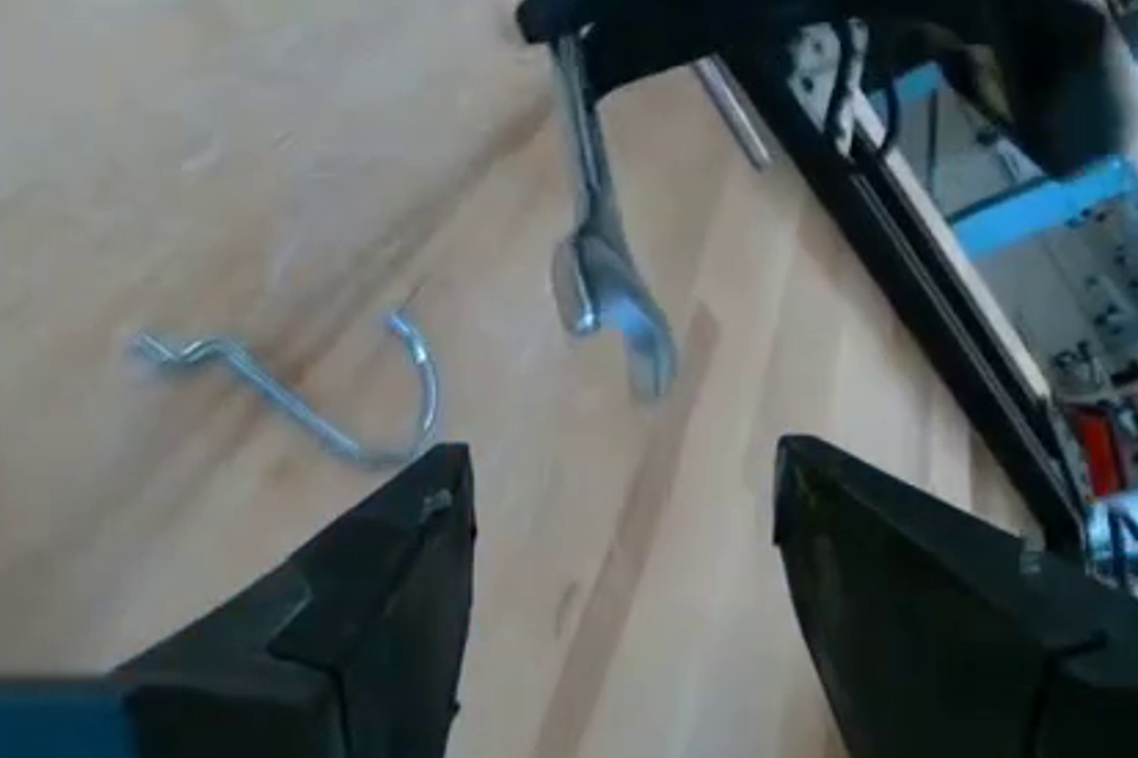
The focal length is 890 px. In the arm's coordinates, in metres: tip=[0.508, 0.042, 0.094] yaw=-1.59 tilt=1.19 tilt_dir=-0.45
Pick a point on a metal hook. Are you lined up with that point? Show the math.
Metal hook: at (177, 356)
Spot straight below the gripper: (213, 653)
Offset right in the image ≈ -0.022 m
Offset up in the image ≈ 0.054 m
Image right, in the arm's axes = (cos(yaw), sin(yaw)) = (cos(-1.59), sin(-1.59)) = (-0.019, -1.000)
Image up, in the arm's axes = (-sin(yaw), cos(yaw)) = (1.000, -0.019)
Move = offset right × image right + offset up × image up = -0.022 × (-0.019, -1.000) + 0.054 × (1.000, -0.019) = (0.054, 0.021) m
New position = tip + move = (0.508, 0.042) + (0.054, 0.021) = (0.562, 0.063) m
Distance to move = √(0.054² + 0.021²) = 0.058 m
Lined up (within 0.02 m)? 0.058 ≥ 0.02, so no
